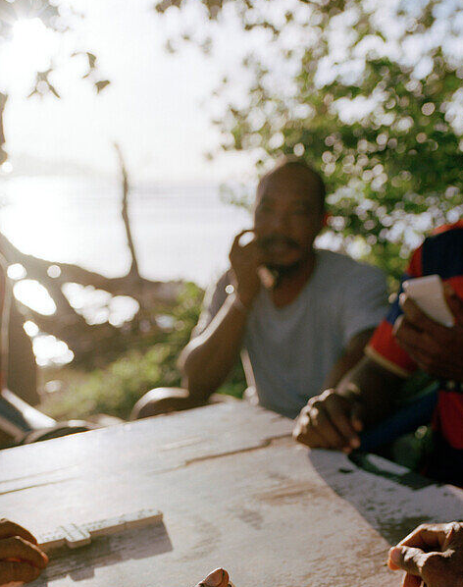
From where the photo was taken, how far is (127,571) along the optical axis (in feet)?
4.65

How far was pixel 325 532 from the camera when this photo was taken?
61.5 inches

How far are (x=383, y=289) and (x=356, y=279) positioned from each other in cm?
13

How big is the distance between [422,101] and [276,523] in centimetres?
333

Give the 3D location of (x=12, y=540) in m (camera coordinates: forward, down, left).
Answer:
(1.40, 0.53, 0.47)

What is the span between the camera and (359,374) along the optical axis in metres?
2.63

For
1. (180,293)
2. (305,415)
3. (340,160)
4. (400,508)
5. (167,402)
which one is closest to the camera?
(400,508)

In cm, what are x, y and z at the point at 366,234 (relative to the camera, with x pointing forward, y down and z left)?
(454, -38, -88)

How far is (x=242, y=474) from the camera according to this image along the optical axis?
1926 millimetres

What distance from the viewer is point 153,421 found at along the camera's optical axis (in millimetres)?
2480

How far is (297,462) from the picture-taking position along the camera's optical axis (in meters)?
2.01

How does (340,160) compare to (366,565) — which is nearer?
(366,565)

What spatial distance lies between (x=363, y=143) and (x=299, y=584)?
3.42m

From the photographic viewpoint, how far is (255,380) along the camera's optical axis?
346 cm

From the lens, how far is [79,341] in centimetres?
714

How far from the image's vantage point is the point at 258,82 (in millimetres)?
5731

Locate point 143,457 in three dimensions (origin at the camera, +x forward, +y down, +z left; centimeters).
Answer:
(210, 52, 28)

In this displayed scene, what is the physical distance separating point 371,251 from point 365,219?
0.42 metres

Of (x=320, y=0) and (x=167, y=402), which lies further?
(x=320, y=0)

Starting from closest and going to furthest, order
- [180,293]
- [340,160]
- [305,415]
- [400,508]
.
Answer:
1. [400,508]
2. [305,415]
3. [340,160]
4. [180,293]

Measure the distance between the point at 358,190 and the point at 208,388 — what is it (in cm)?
175

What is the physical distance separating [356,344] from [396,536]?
1535 millimetres

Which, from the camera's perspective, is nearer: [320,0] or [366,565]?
[366,565]
